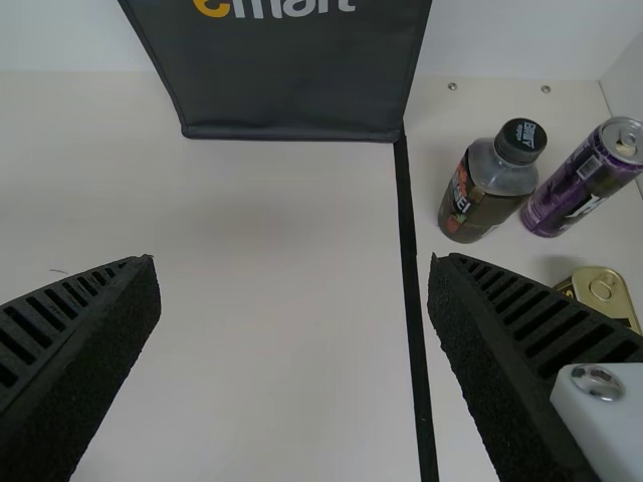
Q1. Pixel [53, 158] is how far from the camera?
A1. ~52.8 cm.

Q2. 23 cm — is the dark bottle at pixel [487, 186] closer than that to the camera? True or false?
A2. False.

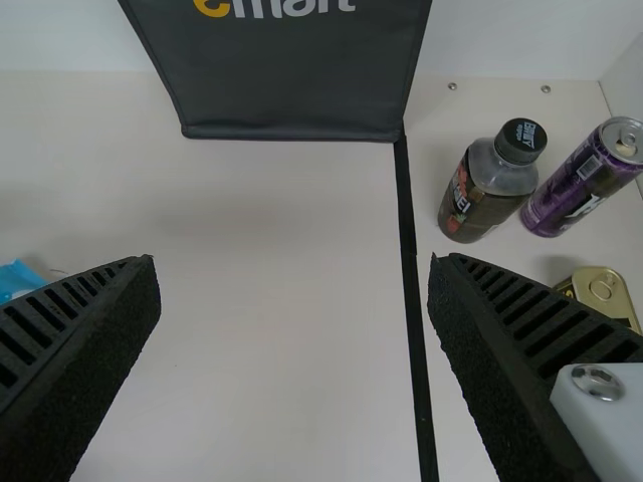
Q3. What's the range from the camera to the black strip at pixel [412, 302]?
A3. ~45.0 cm.

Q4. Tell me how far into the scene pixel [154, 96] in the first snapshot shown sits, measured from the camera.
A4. ~57.6 cm.

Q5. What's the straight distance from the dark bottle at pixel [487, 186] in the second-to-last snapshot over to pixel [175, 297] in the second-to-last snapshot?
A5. ~35.3 cm.

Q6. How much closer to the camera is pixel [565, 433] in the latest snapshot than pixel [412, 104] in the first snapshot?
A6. 52.0 cm.

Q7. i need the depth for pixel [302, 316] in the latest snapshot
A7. ~44.1 cm.

